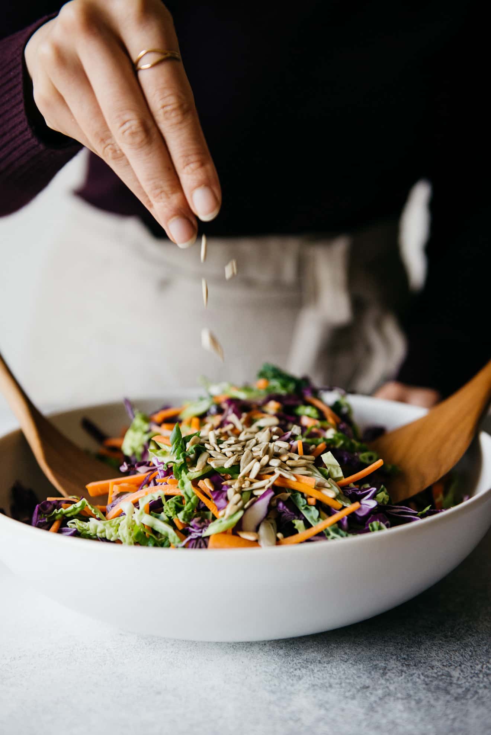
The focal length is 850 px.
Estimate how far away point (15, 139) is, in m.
0.490
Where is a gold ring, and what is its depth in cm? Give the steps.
Pixel: (156, 61)
Endpoints: (133, 63), (177, 53)
Span in the image = sqrt((177 - 133)^2 + (63 - 53)^2) = 45 px
True span ≈ 2.0 cm
Depth = focal length * true span / span in the image = 850 * 2.0 / 45 = 37.8 cm
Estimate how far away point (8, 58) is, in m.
0.458
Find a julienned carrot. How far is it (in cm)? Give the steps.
Pixel: (318, 526)
Endpoints: (281, 545), (359, 505)
Span in the image = sqrt((359 - 281)^2 + (545 - 505)^2) = 88 px
True span ≈ 3.8 cm
Depth = focal length * true span / span in the image = 850 * 3.8 / 88 = 36.7 cm
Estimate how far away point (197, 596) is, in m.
0.330
